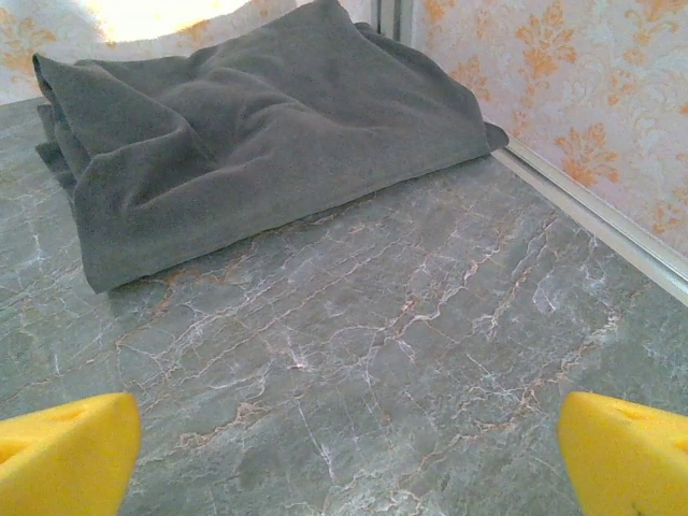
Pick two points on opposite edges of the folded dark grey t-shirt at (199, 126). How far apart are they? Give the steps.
Physical size: about 25.7 cm
Edges: (58, 177), (414, 50)
Apparent size = sqrt((414 - 58)^2 + (177 - 50)^2) = 378 px
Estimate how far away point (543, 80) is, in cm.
32.6
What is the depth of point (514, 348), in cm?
18.0
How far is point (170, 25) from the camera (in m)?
0.38
